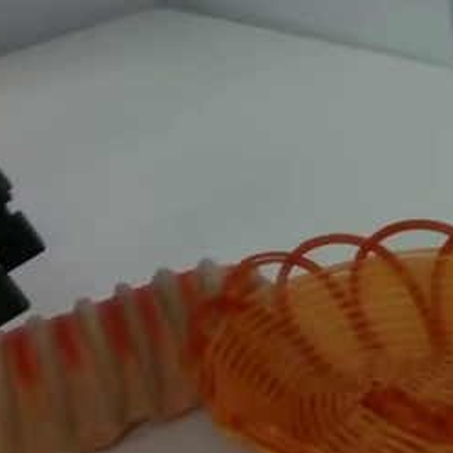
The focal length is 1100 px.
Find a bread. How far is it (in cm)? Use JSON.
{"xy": [52, 389], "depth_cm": 39.8}
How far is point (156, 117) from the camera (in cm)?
75.8
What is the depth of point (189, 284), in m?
0.430
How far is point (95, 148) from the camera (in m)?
0.722
